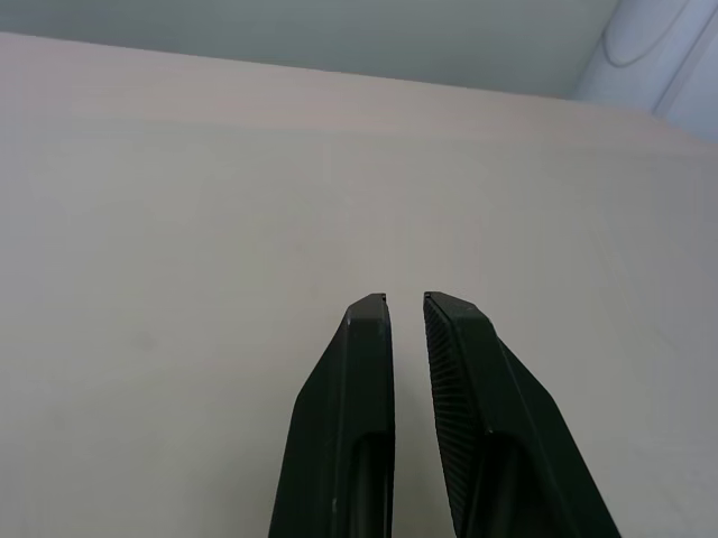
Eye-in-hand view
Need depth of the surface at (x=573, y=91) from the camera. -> 32.7 inches.
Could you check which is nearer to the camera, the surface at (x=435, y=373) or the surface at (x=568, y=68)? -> The surface at (x=435, y=373).
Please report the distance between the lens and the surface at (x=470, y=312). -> 3.2 inches.
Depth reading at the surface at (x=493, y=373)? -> 2.7 inches.
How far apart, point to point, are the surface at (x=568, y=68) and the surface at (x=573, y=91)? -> 2.2 inches.
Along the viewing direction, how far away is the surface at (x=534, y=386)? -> 2.7 inches.
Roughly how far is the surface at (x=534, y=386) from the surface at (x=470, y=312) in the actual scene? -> 0.7 inches.
